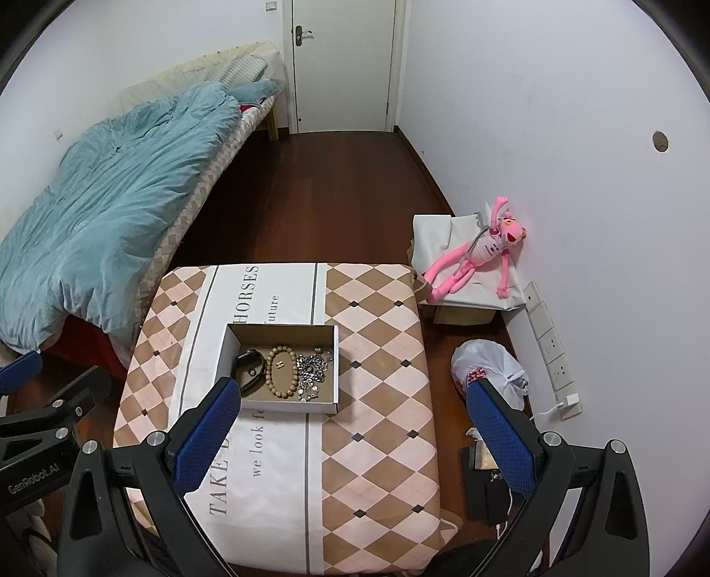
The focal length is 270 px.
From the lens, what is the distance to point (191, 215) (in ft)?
2.425

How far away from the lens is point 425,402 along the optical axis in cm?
40.5

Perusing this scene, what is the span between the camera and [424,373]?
1.430ft

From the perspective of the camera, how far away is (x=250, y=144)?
1.971 metres

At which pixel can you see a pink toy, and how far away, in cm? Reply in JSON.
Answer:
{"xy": [477, 255], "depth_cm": 86.0}

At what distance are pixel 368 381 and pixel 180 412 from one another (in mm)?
329

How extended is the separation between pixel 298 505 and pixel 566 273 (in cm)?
80.4

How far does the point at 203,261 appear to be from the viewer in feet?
3.821

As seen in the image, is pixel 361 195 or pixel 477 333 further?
pixel 361 195

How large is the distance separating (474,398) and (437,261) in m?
0.843

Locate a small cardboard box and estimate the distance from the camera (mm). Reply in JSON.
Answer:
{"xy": [231, 344], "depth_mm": 411}

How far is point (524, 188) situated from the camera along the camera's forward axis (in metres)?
0.707

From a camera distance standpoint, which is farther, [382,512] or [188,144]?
[188,144]

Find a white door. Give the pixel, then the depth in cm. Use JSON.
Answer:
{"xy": [344, 67], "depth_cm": 159.1}

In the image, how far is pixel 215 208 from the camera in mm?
1402

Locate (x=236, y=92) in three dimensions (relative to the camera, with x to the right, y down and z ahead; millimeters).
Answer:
(-769, -1379, 1287)

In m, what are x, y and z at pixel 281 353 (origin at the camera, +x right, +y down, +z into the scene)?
(-0.121, 0.088, 0.446)

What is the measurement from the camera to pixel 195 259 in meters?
1.169

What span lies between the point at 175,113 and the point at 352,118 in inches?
57.96

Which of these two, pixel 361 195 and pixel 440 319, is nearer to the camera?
pixel 440 319
